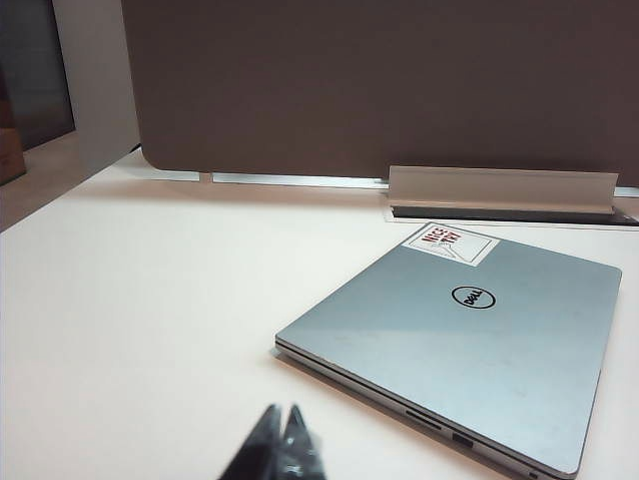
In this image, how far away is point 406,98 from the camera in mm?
741

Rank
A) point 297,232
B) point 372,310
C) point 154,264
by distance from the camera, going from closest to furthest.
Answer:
1. point 372,310
2. point 154,264
3. point 297,232

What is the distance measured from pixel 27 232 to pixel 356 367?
1.641 ft

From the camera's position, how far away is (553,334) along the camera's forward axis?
38.9 centimetres

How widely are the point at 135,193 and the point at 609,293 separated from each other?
682 millimetres

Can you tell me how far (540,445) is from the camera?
0.919ft

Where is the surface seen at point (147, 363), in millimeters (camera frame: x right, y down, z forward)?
(-139, 100, 373)

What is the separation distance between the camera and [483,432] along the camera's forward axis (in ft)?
0.947

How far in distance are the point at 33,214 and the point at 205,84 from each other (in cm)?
32.3

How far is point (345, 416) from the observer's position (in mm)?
326

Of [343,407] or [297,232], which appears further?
[297,232]

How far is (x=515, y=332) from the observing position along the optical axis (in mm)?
391

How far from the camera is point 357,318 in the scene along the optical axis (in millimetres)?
404

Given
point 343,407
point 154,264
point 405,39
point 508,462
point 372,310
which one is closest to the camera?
point 508,462

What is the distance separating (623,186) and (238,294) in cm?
72.0

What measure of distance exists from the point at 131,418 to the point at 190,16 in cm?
59.9

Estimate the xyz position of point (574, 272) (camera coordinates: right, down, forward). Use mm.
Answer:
(282, 36, 501)

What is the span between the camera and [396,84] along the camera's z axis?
28.77 inches

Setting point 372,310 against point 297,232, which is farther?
point 297,232

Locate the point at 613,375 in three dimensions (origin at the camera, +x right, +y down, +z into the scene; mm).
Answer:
(245, 113, 376)

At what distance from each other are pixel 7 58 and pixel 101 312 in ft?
8.130

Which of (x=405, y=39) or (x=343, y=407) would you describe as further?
(x=405, y=39)

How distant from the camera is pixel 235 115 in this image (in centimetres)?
76.6
